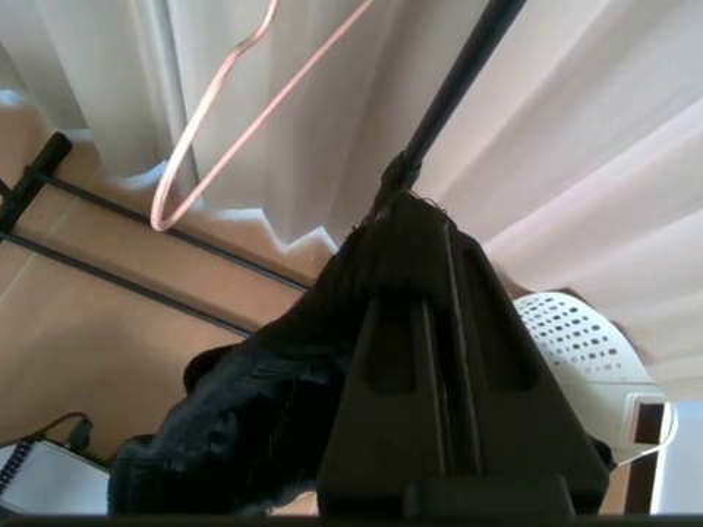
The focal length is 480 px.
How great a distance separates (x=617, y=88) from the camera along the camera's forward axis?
50.7 cm

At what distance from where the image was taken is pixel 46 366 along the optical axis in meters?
1.088

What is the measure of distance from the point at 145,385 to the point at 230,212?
0.470 metres

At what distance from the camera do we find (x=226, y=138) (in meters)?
0.960

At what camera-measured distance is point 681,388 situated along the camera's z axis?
3.591 ft

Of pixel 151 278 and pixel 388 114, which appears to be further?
pixel 151 278

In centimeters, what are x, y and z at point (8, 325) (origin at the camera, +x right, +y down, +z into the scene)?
(-75.3, 13.8, 110.1)

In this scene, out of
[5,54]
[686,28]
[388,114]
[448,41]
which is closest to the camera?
[686,28]

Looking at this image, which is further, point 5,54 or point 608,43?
point 5,54

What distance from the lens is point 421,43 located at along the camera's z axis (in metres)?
0.576

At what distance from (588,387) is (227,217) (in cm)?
104.6

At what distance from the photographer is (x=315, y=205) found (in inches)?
45.00

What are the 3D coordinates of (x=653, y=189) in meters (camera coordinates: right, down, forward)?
(0.416, -0.102, 0.603)

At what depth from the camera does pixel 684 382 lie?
108.8 centimetres

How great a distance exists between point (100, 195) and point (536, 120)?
1069 millimetres

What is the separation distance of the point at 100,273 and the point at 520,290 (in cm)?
99.4

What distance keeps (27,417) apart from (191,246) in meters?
0.500

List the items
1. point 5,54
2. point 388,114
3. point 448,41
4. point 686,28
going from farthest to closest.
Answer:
point 5,54 → point 388,114 → point 448,41 → point 686,28

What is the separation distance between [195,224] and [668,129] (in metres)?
1.074

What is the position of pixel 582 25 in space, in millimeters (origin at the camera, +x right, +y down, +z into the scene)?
(256, -265, 495)

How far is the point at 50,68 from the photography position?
3.411ft

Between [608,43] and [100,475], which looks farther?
[100,475]

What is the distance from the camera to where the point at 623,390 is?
3.487 feet
